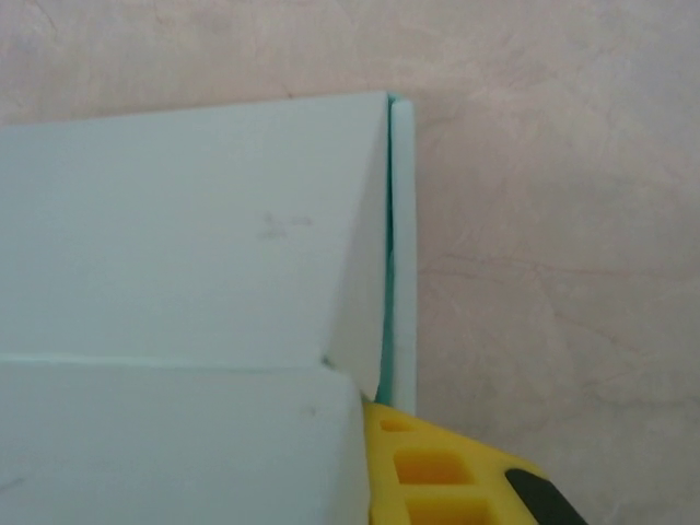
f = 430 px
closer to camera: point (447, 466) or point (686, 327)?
point (447, 466)
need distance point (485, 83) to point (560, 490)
approx. 14.4 cm
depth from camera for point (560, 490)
approx. 12.4 cm
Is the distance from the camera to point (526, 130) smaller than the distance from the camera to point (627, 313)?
no
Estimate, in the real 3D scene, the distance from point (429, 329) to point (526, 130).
approx. 8.3 cm
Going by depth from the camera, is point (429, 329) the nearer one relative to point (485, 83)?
yes
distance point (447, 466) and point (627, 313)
approx. 9.8 cm
